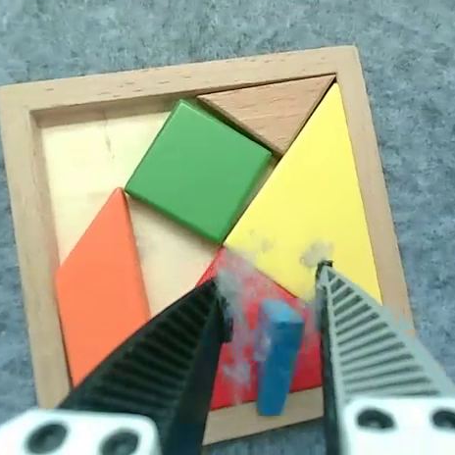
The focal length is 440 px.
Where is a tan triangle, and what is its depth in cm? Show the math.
Position in the image: (273, 106)
Edge pixels: (265, 85), (276, 152)
Apparent span = sqrt((276 - 265)**2 + (152 - 85)**2) = 68 px
True span ~ 2.3 cm
Distance = focal length * true span / apparent span = 440 * 2.3 / 68 = 14.9 cm
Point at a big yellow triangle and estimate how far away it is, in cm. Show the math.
Position in the image: (312, 209)
Edge pixels: (243, 215), (360, 192)
Apparent span = sqrt((360 - 243)**2 + (215 - 192)**2) = 119 px
True span ~ 4.1 cm
Distance = focal length * true span / apparent span = 440 * 4.1 / 119 = 15.2 cm
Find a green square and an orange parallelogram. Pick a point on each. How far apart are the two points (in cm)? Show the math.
Green square: pixel (199, 166), depth ~ 14.3 cm
Orange parallelogram: pixel (102, 278), depth ~ 13.6 cm
Difference in the image plane ~ 4.6 cm
Depth difference = 14.3 - 13.6 = 0.7 cm
Straight-line distance = sqrt(difference in the image plane**2 + depth difference**2) = sqrt(4.6**2 + 0.7**2) = 4.7 cm
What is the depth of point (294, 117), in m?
0.149
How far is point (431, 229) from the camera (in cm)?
16.1
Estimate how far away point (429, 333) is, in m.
0.156
